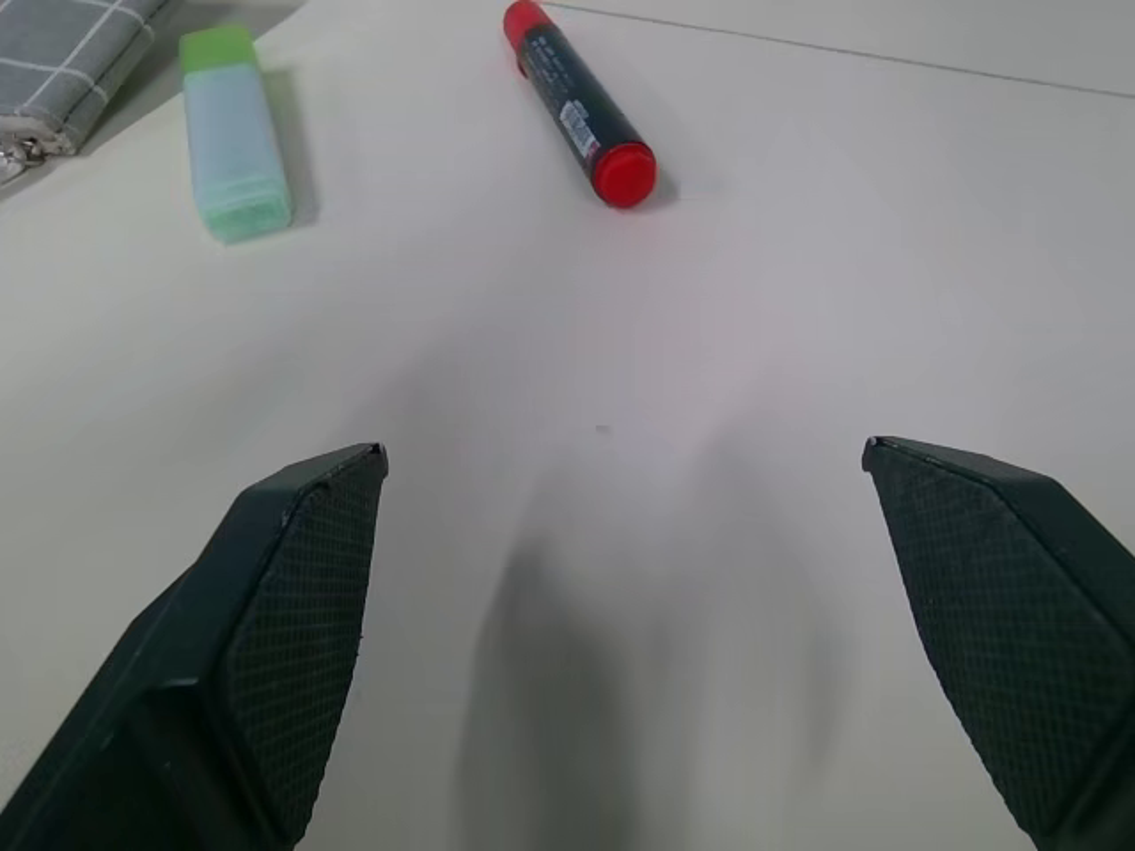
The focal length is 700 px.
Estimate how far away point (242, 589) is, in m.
0.061
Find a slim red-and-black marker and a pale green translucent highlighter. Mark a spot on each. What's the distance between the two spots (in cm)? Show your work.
Slim red-and-black marker: pixel (621, 167), depth ≈ 18.5 cm
Pale green translucent highlighter: pixel (242, 195), depth ≈ 18.2 cm
Difference in the image plane ≈ 10.0 cm
Depth difference = 18.5 − 18.2 = 0.3 cm
Straight-line distance = √(difference in the image plane² + depth difference²) = √(10.0² + 0.3²) = 10.0 cm
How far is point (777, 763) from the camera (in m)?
0.112
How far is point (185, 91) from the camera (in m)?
0.217
